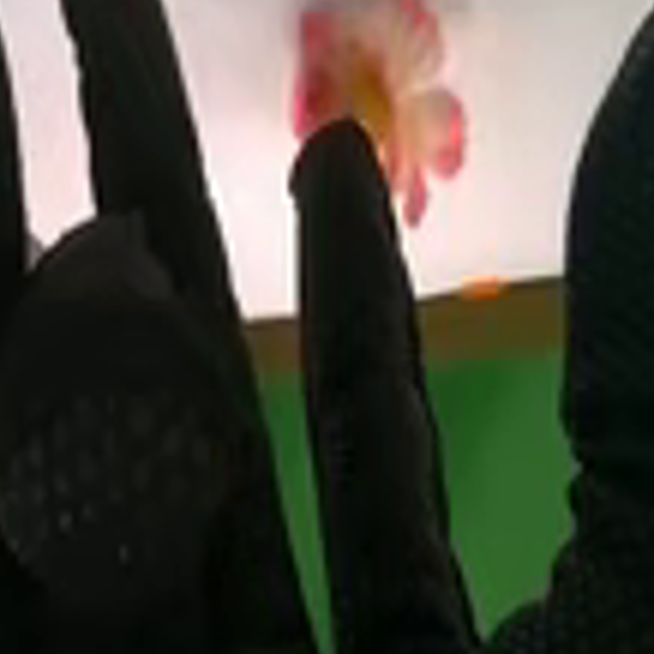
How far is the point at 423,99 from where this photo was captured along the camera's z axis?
6.83 inches

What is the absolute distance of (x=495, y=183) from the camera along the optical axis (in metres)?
0.231

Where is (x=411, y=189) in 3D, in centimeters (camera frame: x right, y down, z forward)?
(2.1, -2.0, 18.1)

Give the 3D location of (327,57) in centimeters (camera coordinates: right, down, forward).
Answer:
(-0.1, -4.0, 17.8)

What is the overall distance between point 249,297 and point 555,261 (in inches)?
4.74

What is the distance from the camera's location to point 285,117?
0.658ft

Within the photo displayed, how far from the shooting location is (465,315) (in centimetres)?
30.3

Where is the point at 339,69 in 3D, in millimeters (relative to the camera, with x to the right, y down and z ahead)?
(2, -37, 176)

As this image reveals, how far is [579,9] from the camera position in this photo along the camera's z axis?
0.176m

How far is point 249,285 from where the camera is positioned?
0.284 metres

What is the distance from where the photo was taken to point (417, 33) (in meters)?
0.171

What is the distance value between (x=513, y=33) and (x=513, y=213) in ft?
0.227

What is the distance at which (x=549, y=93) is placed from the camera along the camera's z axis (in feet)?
0.652

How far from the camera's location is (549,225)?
0.251m
